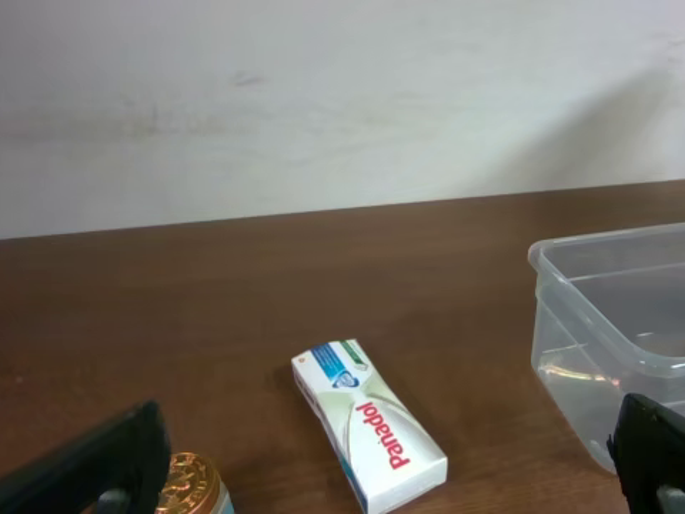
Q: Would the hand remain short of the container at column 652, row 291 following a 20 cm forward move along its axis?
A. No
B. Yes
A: B.
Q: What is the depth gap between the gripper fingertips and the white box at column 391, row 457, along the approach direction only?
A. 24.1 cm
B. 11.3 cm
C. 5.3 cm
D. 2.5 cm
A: B.
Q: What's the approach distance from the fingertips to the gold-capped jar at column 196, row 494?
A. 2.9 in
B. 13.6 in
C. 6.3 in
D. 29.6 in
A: A.
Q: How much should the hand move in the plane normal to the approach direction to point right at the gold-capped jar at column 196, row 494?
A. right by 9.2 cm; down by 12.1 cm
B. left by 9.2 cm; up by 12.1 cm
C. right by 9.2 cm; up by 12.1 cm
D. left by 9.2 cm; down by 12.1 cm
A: D.
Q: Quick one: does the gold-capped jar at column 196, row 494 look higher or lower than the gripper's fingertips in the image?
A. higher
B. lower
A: B.
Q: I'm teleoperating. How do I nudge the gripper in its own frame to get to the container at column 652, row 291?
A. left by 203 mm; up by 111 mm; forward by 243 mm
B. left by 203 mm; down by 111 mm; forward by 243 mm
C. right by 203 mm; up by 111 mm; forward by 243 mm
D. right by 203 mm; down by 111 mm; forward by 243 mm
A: D.
